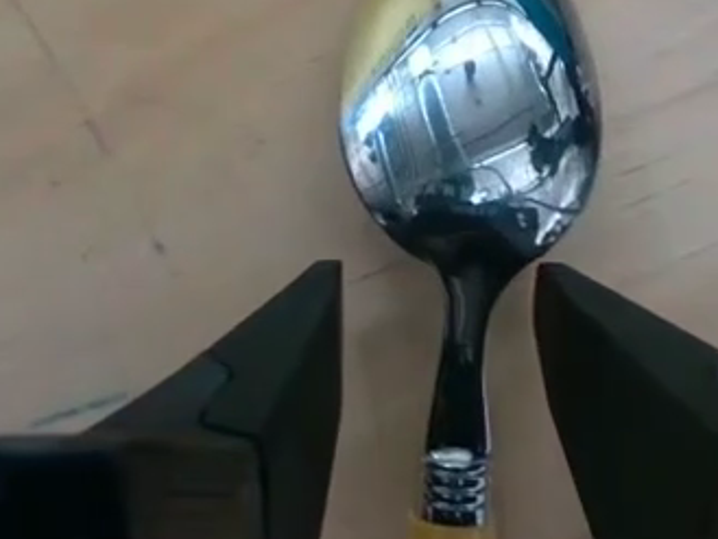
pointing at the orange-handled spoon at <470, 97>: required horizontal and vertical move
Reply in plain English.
About 0.3 cm right and 3.0 cm up.
